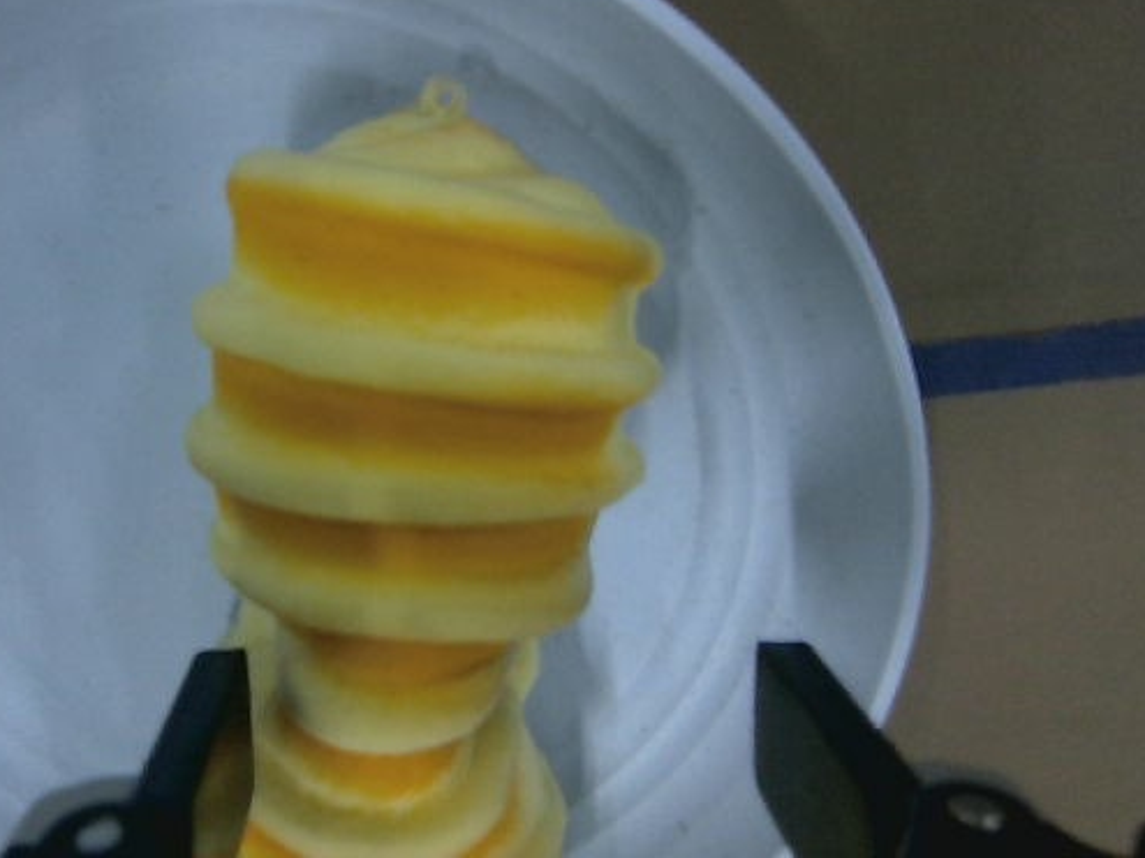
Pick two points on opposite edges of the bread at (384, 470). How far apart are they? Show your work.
Actual size ≈ 5.9 cm
Edges: (200, 470), (641, 470)
Apparent size = 641 − 200 = 441 px
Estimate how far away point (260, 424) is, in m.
0.132
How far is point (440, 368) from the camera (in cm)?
12.6
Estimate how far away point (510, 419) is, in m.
0.130
